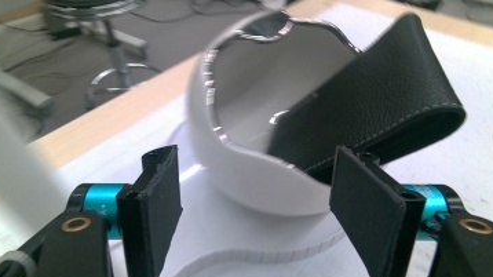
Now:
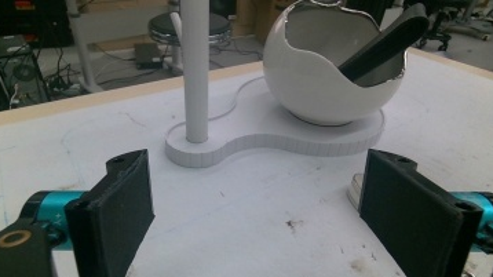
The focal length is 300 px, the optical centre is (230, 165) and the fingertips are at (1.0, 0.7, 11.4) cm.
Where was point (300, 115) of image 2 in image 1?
[250, 206]
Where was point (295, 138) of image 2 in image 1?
[253, 250]
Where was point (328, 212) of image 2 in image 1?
out of view
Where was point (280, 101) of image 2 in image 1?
[221, 190]
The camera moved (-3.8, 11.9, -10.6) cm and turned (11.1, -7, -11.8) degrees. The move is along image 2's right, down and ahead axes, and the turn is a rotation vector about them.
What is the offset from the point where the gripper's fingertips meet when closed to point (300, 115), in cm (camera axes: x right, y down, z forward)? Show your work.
Match in image 1: (250, 206)
Lens distortion: small
Without the rotation = (250, 206) rotated by (-11.1, 7, 11.8) degrees = (273, 276)
Disparity in y = 276 - 115 = 161 px
Pixels from centre = 276 - 165 = 111 px
Depth = (focal length · move down - pixels from centre · move ahead) / disparity = (300 · 11.9 - 111 · (-10.6)) / 161 = (3570 - (-1176.6)) / 161 = 4746.6 / 161 = 29.5 cm
Right of the camera = (x - centre x) · depth / focal length = (300 - 230) · 29.5 / 300 = 6.9 cm
Down from the camera = (y - centre y) · depth / focal length = (115 - 165) · 29.5 / 300 = -4.9 cm
Offset = (right, down, depth) - fingertips = (6.9, -4.9, 29.5) - (1.0, 0.7, 11.4) = (5.9, -5.6, 18.1) cm
Between the fingers? no
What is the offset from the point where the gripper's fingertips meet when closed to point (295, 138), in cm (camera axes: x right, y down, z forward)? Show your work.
Match in image 1: (253, 250)
Lens distortion: small
Without the rotation = (253, 250) rotated by (-11.1, 7, 11.8) degrees = (268, 326)
Disparity in y = 326 - 138 = 188 px
Pixels from centre = 326 - 165 = 161 px
Depth = (focal length · move down - pixels from centre · move ahead) / disparity = (300 · 11.9 - 161 · (-10.6)) / 188 = (3570 - (-1706.6)) / 188 = 5276.6 / 188 = 28.1 cm
Right of the camera = (x - centre x) · depth / focal length = (295 - 230) · 28.1 / 300 = 6.1 cm
Down from the camera = (y - centre y) · depth / focal length = (138 - 165) · 28.1 / 300 = -2.5 cm
Offset = (right, down, depth) - fingertips = (6.1, -2.5, 28.1) - (1.0, 0.7, 11.4) = (5.1, -3.2, 16.7) cm
Between the fingers? no
